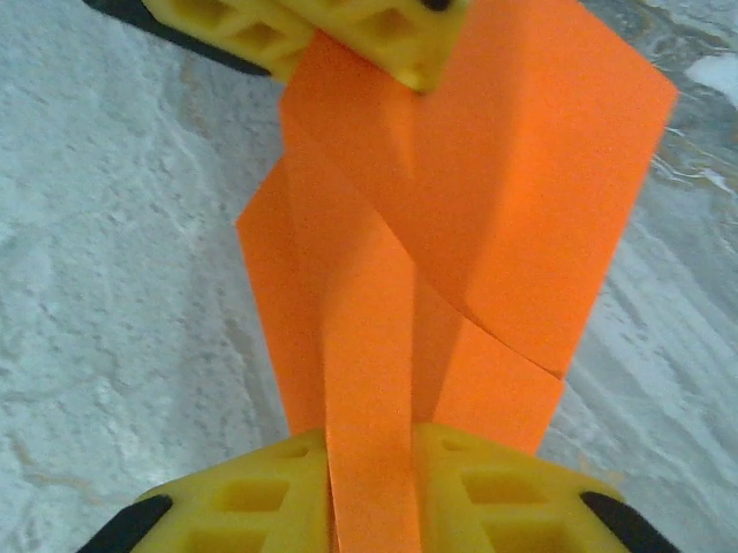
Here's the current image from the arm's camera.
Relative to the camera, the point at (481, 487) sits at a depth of 2.8 in.
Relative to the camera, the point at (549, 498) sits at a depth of 2.5 in.
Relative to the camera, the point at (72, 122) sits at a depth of 5.5 in.
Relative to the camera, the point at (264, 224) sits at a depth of 4.8 in.
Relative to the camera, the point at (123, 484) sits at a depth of 4.3 in.
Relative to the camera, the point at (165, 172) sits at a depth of 5.3 in.
